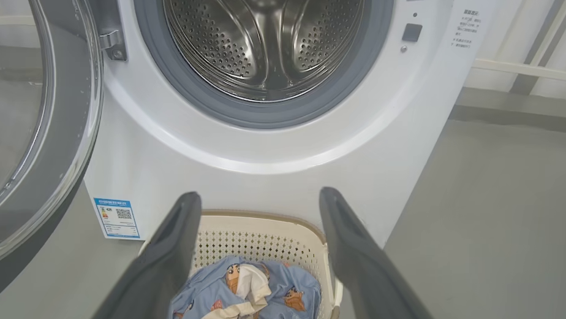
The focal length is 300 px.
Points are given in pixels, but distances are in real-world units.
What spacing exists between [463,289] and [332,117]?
0.46 meters

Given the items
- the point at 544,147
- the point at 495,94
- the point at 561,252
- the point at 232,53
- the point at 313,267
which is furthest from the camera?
the point at 495,94

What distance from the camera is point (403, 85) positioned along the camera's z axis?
43.8 cm

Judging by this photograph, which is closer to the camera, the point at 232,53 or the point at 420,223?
the point at 232,53

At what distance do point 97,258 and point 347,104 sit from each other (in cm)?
53.8

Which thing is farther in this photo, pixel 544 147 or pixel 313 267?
pixel 544 147

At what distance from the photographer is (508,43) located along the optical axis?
1.26m

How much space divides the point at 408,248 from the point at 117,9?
0.70 m

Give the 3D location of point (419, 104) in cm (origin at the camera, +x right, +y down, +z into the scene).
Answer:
(19.7, -7.9, 44.3)

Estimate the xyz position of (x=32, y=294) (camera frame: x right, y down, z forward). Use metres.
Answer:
(-0.429, 0.232, 0.495)

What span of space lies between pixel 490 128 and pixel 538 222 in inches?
22.63

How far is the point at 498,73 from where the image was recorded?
1431mm

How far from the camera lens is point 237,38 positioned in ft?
1.37

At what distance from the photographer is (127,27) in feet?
1.19

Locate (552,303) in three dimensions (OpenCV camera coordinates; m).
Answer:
(0.541, 0.289, 0.625)

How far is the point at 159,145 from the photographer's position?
1.495 ft

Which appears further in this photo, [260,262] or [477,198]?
[477,198]

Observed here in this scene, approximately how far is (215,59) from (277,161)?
0.625ft

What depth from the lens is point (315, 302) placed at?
0.49 metres

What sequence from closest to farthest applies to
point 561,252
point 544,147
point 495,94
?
point 561,252 → point 544,147 → point 495,94

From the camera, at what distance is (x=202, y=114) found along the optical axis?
45.1 cm

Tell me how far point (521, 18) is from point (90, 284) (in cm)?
166.6

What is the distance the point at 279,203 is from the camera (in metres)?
0.55
